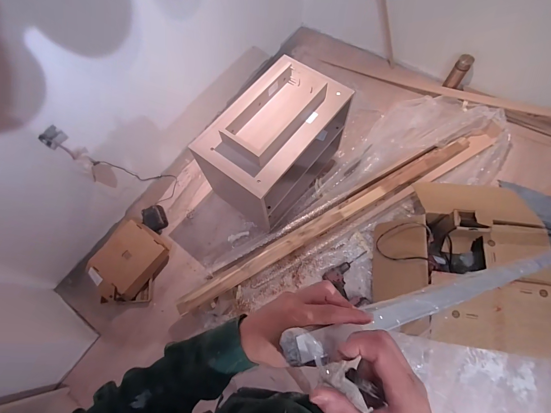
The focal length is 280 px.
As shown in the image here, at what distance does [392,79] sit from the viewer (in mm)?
1683

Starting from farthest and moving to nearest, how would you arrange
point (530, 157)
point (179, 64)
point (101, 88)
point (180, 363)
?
point (530, 157) → point (179, 64) → point (101, 88) → point (180, 363)

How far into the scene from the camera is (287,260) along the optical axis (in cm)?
133.7

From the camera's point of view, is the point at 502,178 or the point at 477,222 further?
the point at 502,178

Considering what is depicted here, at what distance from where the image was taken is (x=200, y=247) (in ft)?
4.609

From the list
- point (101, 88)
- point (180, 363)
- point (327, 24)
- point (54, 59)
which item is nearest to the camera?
point (180, 363)

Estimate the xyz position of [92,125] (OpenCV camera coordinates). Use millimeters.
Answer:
(-746, -330, 1142)

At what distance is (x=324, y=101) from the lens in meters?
1.112

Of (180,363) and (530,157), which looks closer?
(180,363)

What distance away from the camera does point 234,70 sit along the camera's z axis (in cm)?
165.0

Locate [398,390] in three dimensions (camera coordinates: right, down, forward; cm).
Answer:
(10.4, 15.6, 23.8)

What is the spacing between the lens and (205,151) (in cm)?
108.7

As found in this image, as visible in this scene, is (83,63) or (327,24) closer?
(83,63)

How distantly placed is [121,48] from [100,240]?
35.79 inches

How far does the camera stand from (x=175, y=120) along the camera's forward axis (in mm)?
1461

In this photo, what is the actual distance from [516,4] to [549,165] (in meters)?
0.803

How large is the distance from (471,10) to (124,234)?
2.007 m

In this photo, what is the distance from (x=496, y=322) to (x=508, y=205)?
45.9 cm

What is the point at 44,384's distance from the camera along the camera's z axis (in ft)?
3.629

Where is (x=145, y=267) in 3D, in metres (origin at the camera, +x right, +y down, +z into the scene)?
(-0.588, 0.277, 1.261)

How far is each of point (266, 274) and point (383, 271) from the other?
525 millimetres

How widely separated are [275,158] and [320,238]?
20.52 inches

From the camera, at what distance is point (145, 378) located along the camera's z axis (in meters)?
0.344
